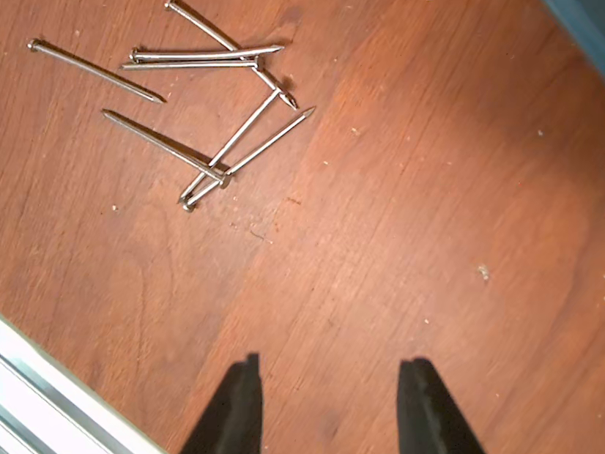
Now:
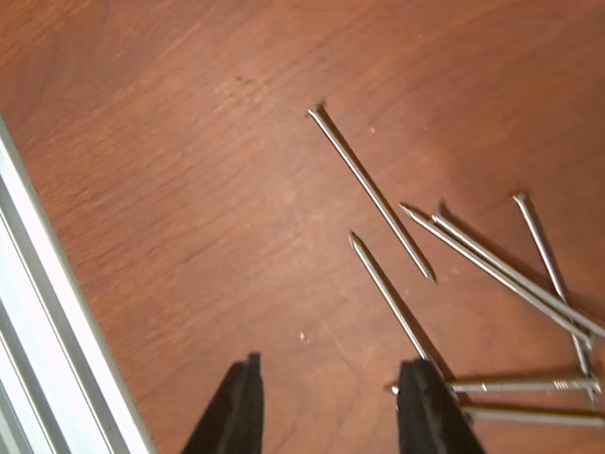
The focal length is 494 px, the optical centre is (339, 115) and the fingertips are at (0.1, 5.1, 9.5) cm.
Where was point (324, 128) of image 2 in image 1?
[51, 53]
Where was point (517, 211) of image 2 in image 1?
[179, 16]
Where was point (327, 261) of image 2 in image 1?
[100, 140]
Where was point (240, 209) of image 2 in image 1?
[33, 148]
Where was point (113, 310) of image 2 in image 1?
out of view
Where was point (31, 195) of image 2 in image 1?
out of view
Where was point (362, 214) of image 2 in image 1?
[101, 92]
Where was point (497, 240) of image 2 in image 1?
[181, 44]
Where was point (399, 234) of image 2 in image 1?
[128, 87]
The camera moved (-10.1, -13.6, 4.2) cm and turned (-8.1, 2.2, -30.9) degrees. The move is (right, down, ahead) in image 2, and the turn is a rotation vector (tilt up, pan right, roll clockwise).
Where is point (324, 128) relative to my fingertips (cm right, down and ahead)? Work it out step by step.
Same point in image 1: (51, 53)
Lens distortion: small
Without the rotation = (51, 53) rotated by (8.1, -2.2, 30.9) degrees = (108, -175)
Parallax in y = -175 - 128 = -303 px
Pixels from centre = -175 - 115 = -290 px
Depth = (focal length · move down - pixels from centre · move ahead) / parallax = (494 · (-13.6) - (-290) · 4.2) / (-303) = (-6718.4 - (-1218)) / (-303) = -5500.4 / (-303) = 18.2 cm
Right of the camera = (x - centre x) · depth / focal length = (324 - 339) · 18.2 / 494 = -0.6 cm
Down from the camera = (y - centre y) · depth / focal length = (128 - 115) · 18.2 / 494 = 0.5 cm
From the fingertips = (right, down, depth) - fingertips = (-0.6, 0.5, 18.2) - (0.1, 5.1, 9.5) = (-0.7, -4.6, 8.7) cm
Between the fingers? no
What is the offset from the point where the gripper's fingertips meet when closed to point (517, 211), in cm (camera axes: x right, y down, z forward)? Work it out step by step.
Same point in image 1: (179, 16)
Lens distortion: small
Without the rotation = (179, 16) rotated by (8.1, -2.2, 30.9) degrees = (248, -137)
Parallax in y = -137 - 211 = -348 px
Pixels from centre = -137 - 115 = -252 px
Depth = (focal length · move down - pixels from centre · move ahead) / parallax = (494 · (-13.6) - (-252) · 4.2) / (-348) = (-6718.4 - (-1058.4)) / (-348) = -5660 / (-348) = 16.3 cm
Right of the camera ≈ 5.9 cm
Down from the camera ≈ 3.0 cm
From the fingertips = (right, down, depth) - fingertips = (5.9, 3.0, 16.3) - (0.1, 5.1, 9.5) = (5.8, -2.1, 6.8) cm
Between the fingers? no
